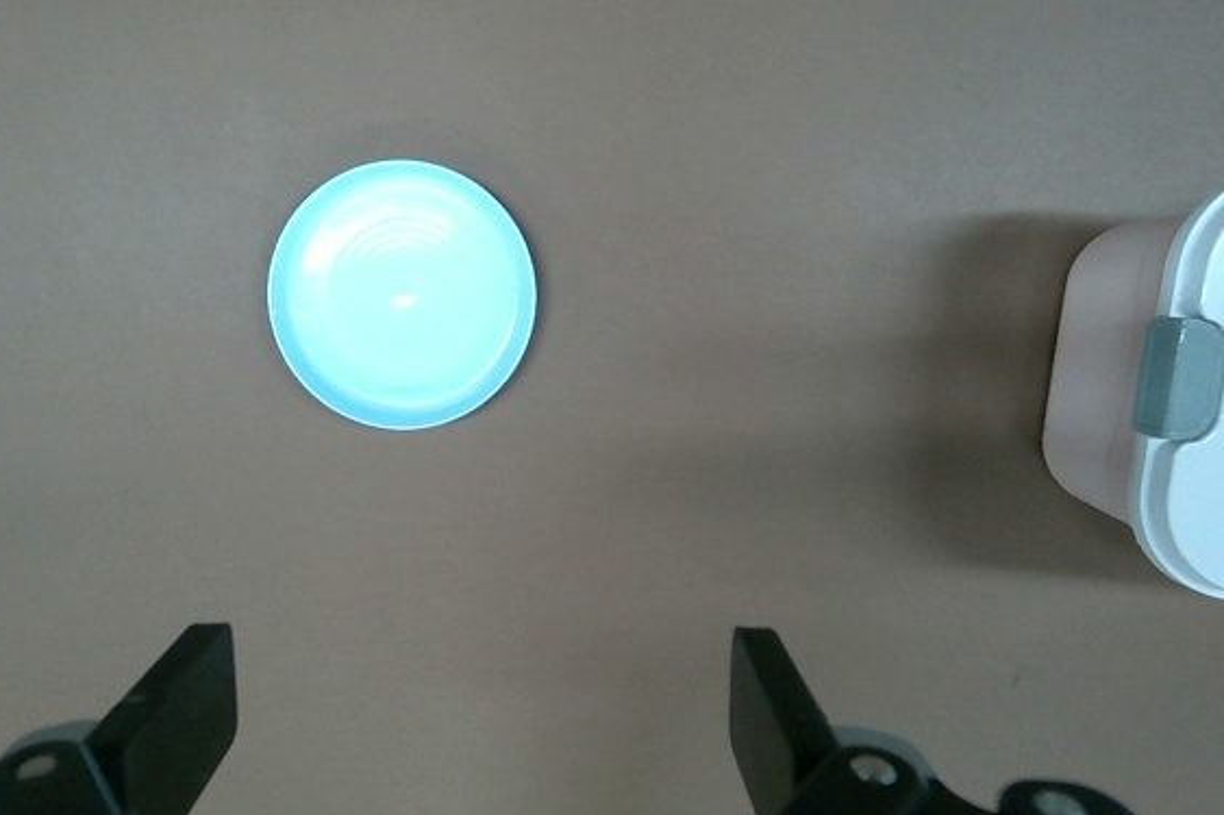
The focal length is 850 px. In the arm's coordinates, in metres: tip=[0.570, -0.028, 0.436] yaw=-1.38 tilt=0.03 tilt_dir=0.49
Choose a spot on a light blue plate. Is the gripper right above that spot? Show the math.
Light blue plate: at (401, 281)
Spot straight below the gripper: (527, 407)
Gap right in the picture: about -0.087 m
Gap up in the picture: about 0.091 m
Picture right, in the arm's axes = (cos(yaw), sin(yaw)) = (cos(-1.38), sin(-1.38)) = (0.190, -0.982)
Picture up, in the arm's axes = (-sin(yaw), cos(yaw)) = (0.982, 0.190)
Move = gap right * picture right + gap up * picture up = -0.087 * (0.190, -0.982) + 0.091 * (0.982, 0.190) = (0.073, 0.103) m
Goal = tip + move = (0.570, -0.028) + (0.073, 0.103) = (0.643, 0.075) m
Length of the move = sqrt(0.073^2 + 0.103^2) = 0.126 m
Lined up (within 0.02 m)? 0.126 >= 0.02, so no
